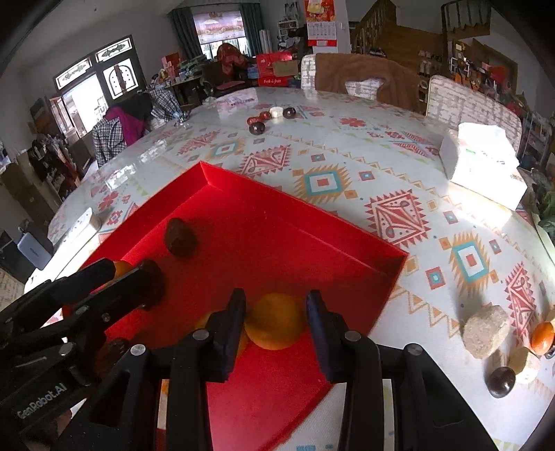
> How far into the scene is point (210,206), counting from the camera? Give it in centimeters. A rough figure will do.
Approx. 23 centimeters.
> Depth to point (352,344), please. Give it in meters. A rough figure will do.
Approx. 0.07 meters.
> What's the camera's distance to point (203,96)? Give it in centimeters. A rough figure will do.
Approx. 280 centimeters.
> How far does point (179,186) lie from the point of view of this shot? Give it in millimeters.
Approx. 224 millimeters.
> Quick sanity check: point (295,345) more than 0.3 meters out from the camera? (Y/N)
N.
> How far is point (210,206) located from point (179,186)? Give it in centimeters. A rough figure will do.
Approx. 5 centimeters.
